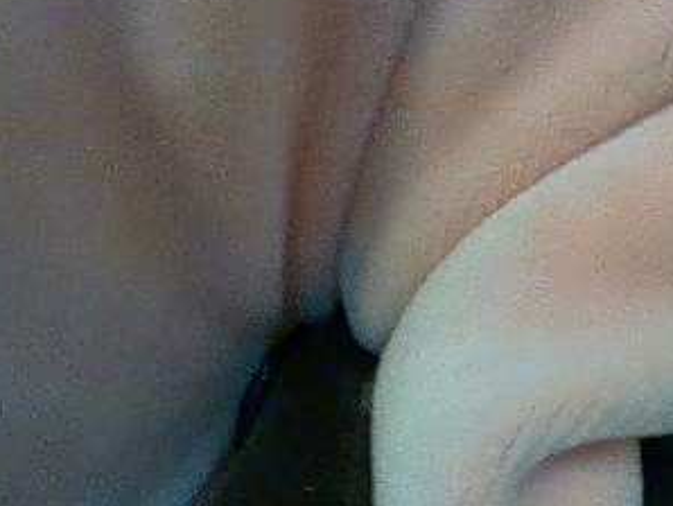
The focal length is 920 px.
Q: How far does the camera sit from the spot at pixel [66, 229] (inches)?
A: 2.5 inches
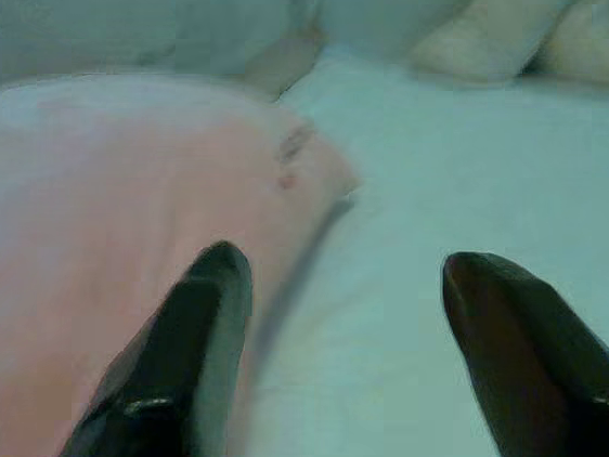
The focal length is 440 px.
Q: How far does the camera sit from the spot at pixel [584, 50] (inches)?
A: 33.6 inches
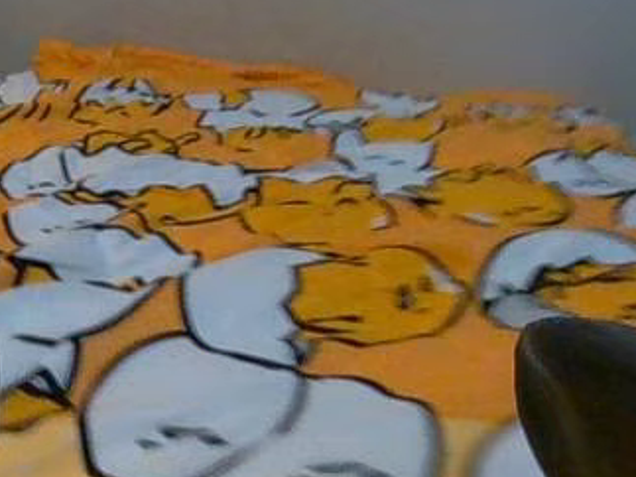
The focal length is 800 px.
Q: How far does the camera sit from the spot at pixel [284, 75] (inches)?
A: 44.3 inches
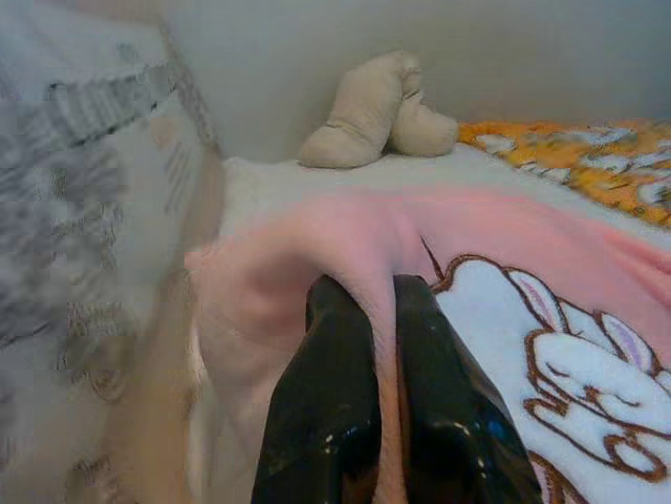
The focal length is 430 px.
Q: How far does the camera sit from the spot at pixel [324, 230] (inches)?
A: 3.6 inches
